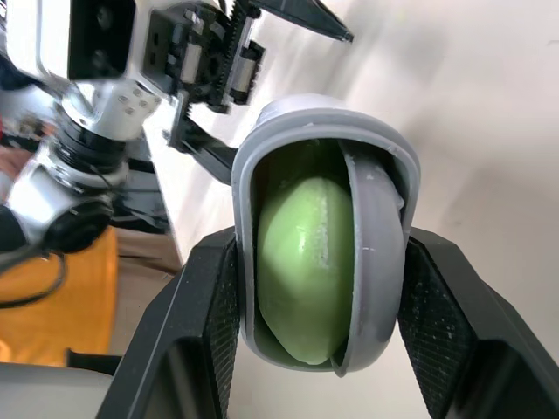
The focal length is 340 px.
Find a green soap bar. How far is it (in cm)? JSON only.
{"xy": [306, 227], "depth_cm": 6.7}
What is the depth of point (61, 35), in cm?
13.8
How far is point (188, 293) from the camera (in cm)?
6.3
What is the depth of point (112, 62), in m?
0.160
